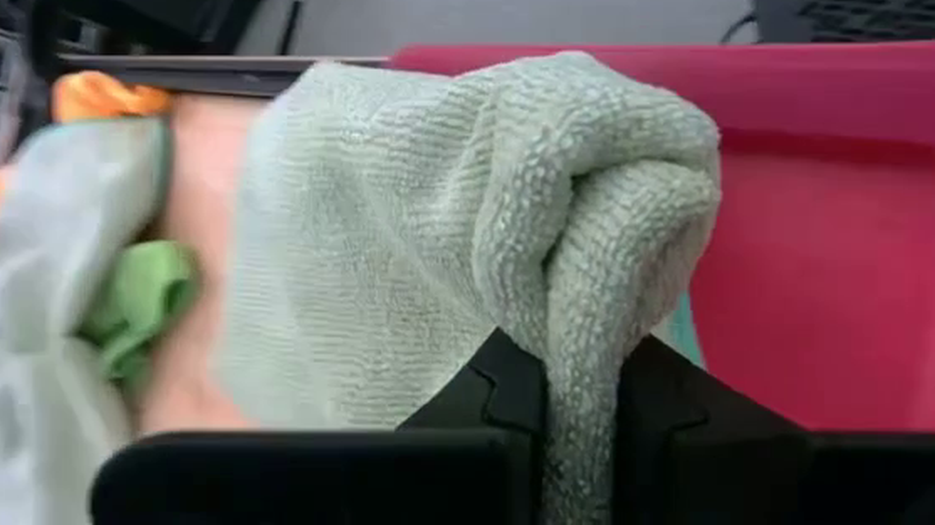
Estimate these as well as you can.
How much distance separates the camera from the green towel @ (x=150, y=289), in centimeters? 34.4 centimeters
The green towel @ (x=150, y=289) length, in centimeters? 9.4 centimeters
